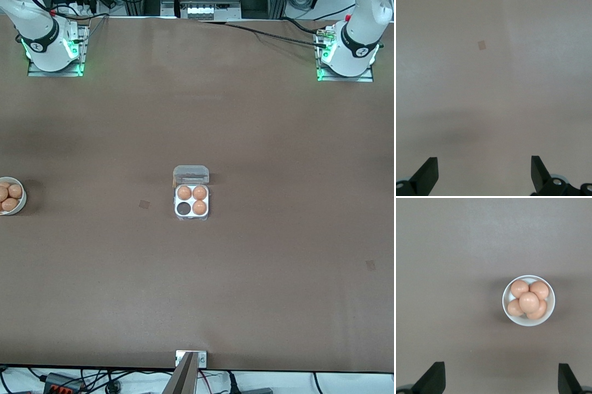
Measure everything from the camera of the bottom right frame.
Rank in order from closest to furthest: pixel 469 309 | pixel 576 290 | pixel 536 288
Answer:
1. pixel 536 288
2. pixel 576 290
3. pixel 469 309

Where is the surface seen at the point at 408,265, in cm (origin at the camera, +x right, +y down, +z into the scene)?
(-20.9, -7.4, 49.9)

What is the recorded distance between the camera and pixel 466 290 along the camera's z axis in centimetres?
49.5

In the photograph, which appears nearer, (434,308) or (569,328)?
(569,328)

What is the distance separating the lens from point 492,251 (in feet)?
1.522

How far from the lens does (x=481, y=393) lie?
22.27 inches

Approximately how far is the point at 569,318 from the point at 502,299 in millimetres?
185

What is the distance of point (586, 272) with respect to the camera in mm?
445

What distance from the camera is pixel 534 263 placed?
1.500 feet

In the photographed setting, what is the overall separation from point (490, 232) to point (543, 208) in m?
0.133

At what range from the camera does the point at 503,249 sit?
18.08 inches

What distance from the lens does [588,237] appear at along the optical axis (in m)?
0.427

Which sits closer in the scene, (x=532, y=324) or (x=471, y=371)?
(x=532, y=324)

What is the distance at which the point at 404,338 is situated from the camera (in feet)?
1.806

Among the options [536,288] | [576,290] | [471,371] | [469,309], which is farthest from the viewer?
[471,371]

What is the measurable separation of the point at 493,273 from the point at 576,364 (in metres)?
0.334

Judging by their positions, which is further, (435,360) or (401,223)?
(435,360)

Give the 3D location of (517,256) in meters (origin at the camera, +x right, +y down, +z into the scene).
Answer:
(0.056, -0.094, 0.459)

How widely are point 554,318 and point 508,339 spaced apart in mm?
136

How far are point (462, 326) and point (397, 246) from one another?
251 millimetres

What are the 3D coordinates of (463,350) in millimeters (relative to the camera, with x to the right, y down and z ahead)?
(-81, 149, 538)

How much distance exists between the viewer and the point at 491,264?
47.2 centimetres

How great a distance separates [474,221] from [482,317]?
0.772 ft
